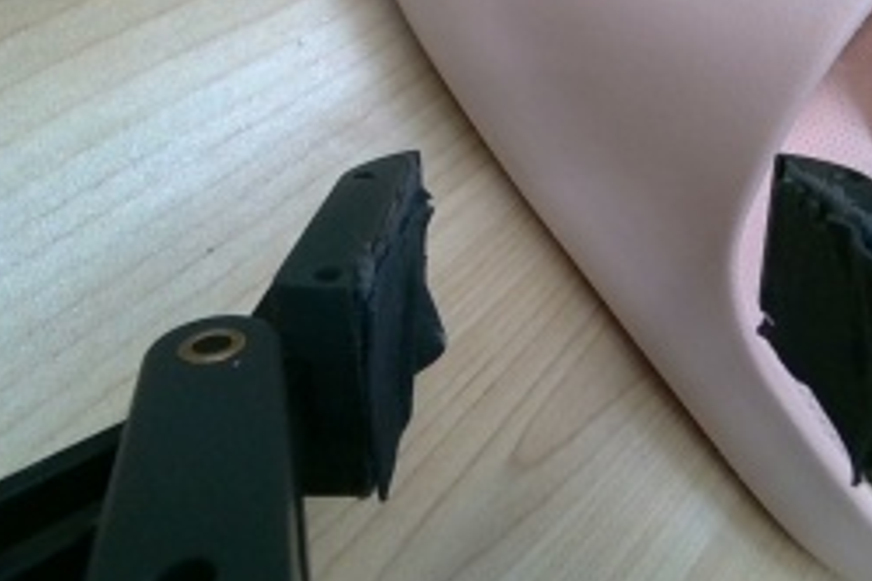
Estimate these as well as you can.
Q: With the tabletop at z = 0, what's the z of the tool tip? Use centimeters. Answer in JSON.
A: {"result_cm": 6.1}
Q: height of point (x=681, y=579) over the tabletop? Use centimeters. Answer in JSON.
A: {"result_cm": 0.0}
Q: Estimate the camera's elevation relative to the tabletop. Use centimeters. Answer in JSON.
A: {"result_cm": 15.2}
